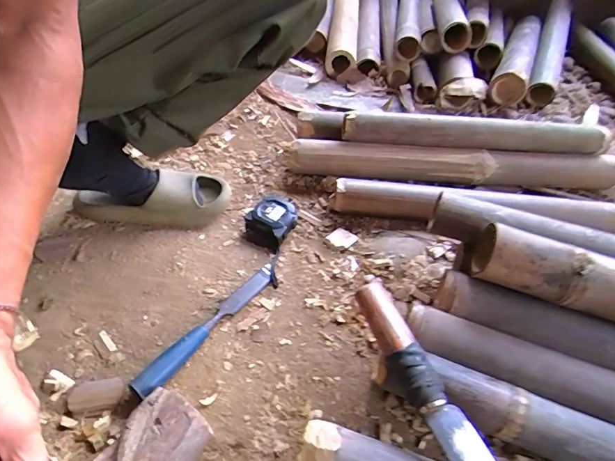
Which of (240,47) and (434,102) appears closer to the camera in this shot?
(240,47)

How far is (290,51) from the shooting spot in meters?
0.450

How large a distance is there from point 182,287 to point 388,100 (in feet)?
2.094

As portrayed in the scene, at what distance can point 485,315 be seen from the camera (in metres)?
0.471

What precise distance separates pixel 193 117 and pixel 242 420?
371 mm

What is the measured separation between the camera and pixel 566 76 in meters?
1.118

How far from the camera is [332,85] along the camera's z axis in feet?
3.157

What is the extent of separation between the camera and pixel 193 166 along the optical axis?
2.418 feet

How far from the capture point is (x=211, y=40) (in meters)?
0.417

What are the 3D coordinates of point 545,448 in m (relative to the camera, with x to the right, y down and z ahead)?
(0.226, 0.209, 0.389)

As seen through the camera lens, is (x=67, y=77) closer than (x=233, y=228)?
Yes

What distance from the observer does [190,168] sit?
0.728 meters

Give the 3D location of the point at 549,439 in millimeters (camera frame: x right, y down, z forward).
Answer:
(228, 197, 385)

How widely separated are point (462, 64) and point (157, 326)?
90.4cm

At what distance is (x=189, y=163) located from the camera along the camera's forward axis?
29.05 inches

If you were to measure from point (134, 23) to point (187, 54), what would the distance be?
0.057 meters

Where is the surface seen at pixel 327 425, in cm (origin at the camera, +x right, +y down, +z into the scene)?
(1.8, 18.4, 38.0)

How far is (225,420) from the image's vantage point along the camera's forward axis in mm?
418

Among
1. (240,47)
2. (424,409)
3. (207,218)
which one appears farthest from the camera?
(207,218)

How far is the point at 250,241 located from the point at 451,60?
73.7 cm

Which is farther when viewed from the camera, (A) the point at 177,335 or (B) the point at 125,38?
(A) the point at 177,335

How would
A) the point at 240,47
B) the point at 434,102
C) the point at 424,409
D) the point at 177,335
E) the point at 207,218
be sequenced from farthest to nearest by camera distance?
the point at 434,102 → the point at 207,218 → the point at 177,335 → the point at 240,47 → the point at 424,409

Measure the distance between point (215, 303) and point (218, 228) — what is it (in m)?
0.146
